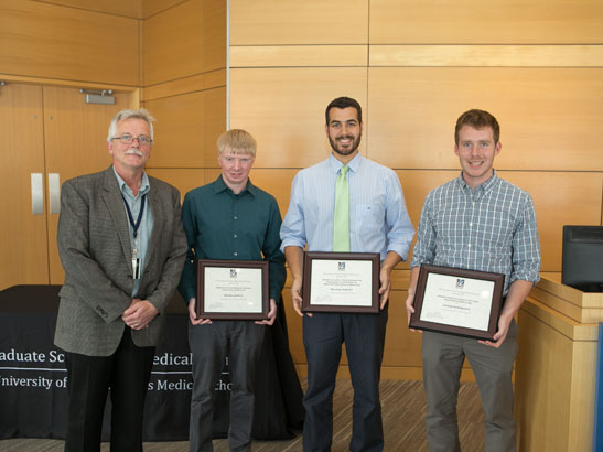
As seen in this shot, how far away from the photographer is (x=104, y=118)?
18.4 ft

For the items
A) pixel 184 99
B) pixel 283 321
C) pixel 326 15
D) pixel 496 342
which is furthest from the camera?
pixel 184 99

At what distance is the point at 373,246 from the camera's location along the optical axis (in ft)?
8.40

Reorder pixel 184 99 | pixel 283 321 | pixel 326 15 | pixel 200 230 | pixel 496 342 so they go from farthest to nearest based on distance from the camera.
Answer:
pixel 184 99 → pixel 326 15 → pixel 283 321 → pixel 200 230 → pixel 496 342

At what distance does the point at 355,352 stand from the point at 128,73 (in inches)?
176

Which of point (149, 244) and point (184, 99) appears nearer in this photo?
point (149, 244)

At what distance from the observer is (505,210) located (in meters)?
2.15

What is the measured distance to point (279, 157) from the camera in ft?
13.0

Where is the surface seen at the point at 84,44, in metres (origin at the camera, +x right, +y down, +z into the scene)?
(-2.33, -1.95, 5.32)

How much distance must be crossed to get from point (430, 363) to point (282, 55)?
265cm

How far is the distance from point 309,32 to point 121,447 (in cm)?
310

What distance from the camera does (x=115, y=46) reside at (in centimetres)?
547

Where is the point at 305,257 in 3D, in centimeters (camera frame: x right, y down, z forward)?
(2, 15, 234)

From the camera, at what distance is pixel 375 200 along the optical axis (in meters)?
2.56

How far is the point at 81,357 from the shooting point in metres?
2.07

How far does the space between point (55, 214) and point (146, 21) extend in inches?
93.9

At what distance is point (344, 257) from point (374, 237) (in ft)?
0.99

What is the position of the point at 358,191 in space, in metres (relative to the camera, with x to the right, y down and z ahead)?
(0.30, -0.18, 2.58)

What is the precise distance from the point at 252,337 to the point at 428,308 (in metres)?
0.89

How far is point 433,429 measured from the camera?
2.29m

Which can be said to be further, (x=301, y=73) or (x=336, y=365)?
(x=301, y=73)

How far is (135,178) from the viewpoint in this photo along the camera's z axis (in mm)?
2230
